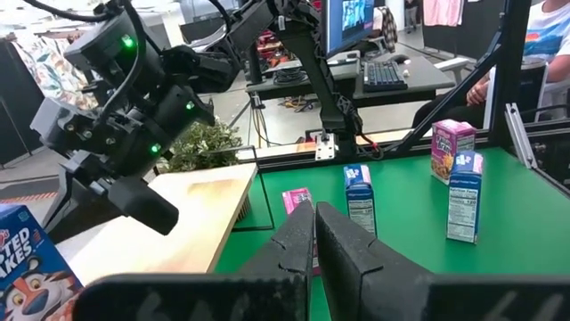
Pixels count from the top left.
Measure the gap from the fingertips to the blue box at (466, 176). No need to be exact. Answer in a sentence.
=> That's about 380 millimetres.
